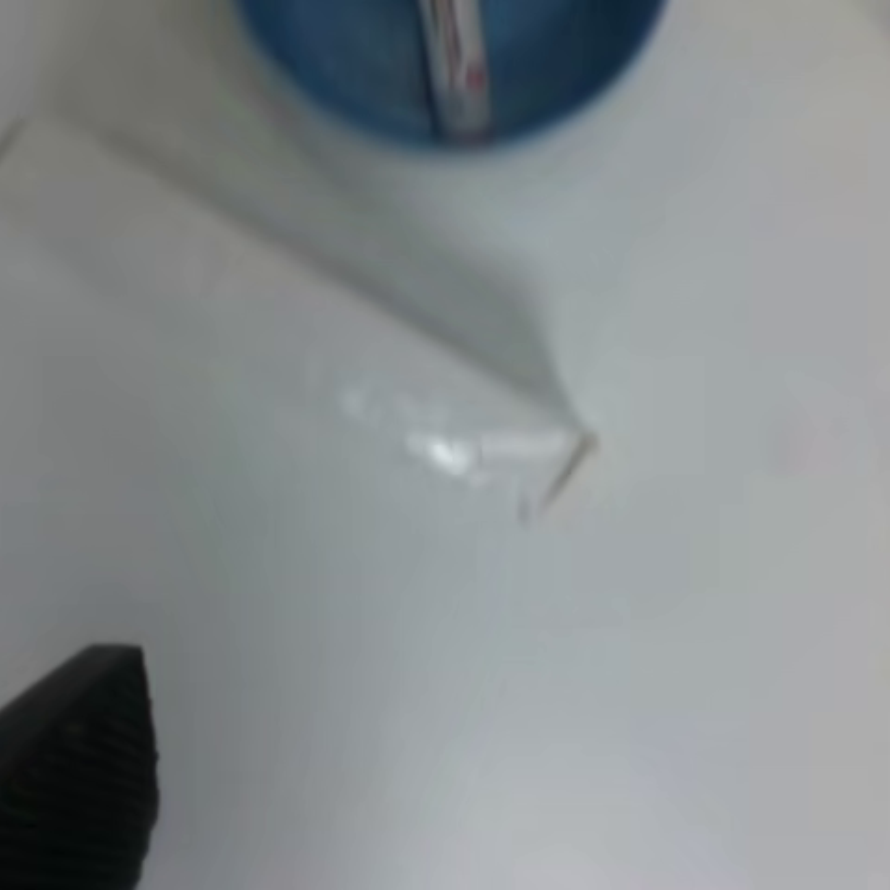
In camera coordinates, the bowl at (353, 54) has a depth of 13.0 inches.
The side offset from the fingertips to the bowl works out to 1.7 inches left.
